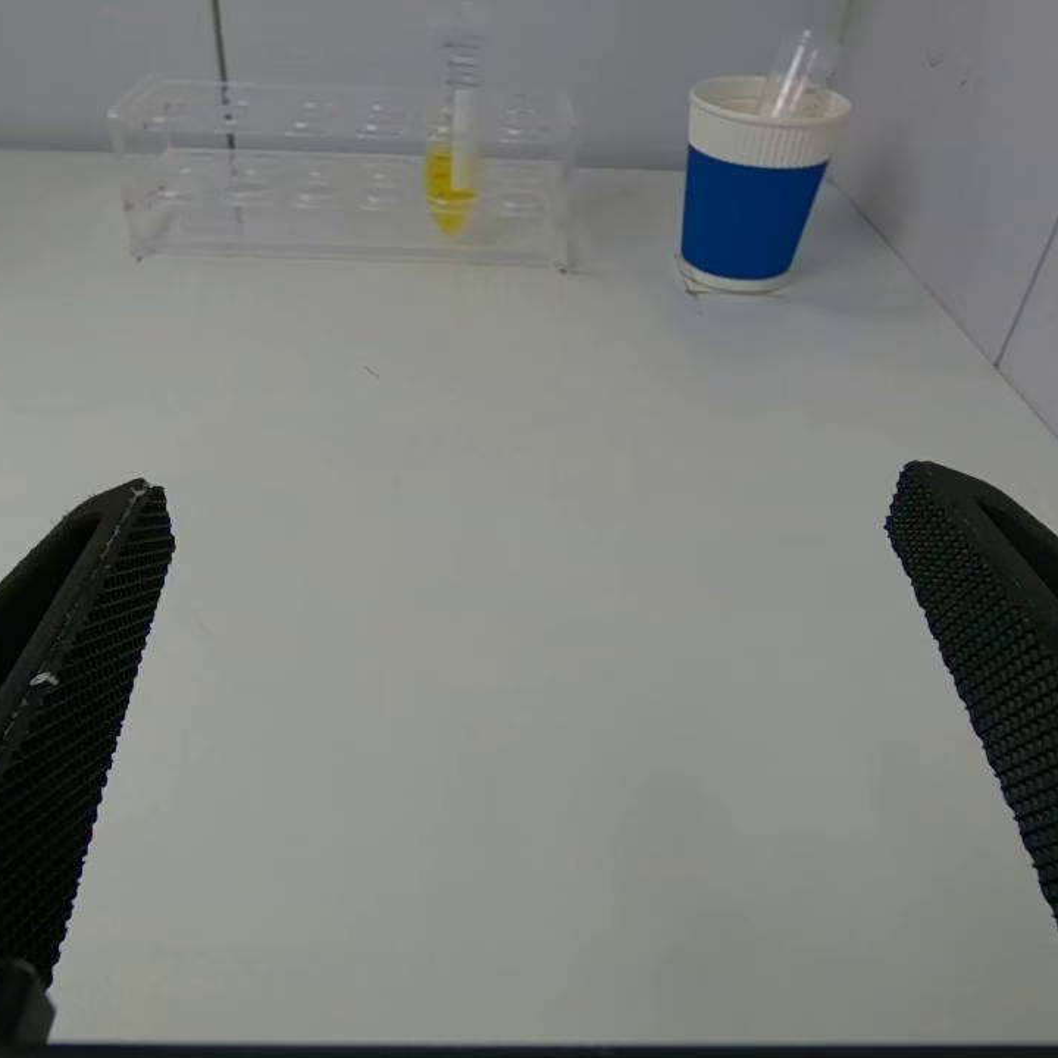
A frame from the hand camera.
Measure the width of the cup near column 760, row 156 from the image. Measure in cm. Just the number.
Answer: 6.3
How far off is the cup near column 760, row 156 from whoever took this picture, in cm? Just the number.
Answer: 45.1
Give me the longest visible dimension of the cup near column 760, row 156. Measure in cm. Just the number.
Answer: 9.0
